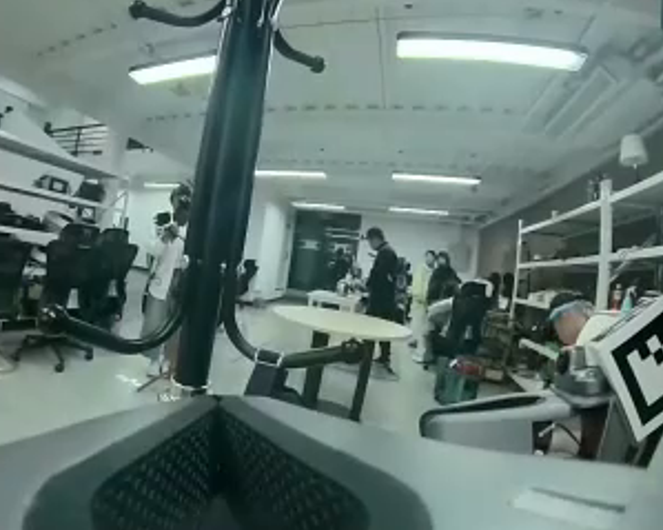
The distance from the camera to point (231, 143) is 26 centimetres.
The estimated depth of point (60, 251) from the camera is 180 centimetres.
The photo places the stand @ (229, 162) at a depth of 26 centimetres.
